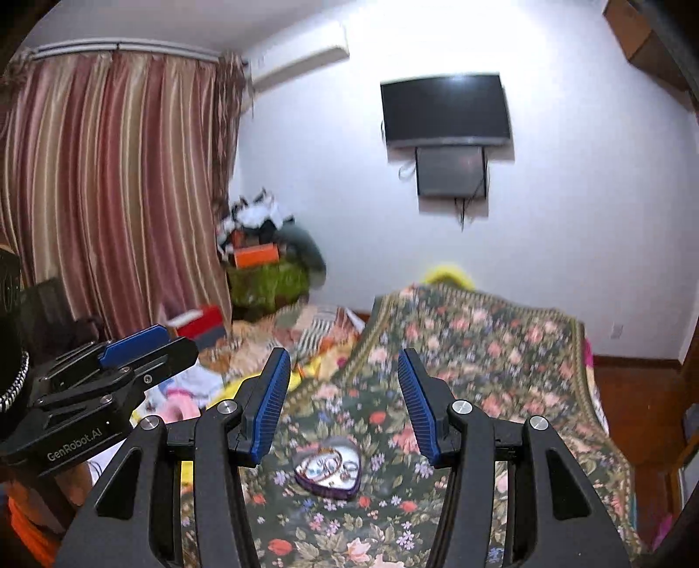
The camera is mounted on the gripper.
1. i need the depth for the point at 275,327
About 47.5in
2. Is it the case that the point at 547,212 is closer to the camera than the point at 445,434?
No
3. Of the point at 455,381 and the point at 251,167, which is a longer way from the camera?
The point at 251,167
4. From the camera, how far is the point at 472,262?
About 54.9in
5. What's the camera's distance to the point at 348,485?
About 11.2in
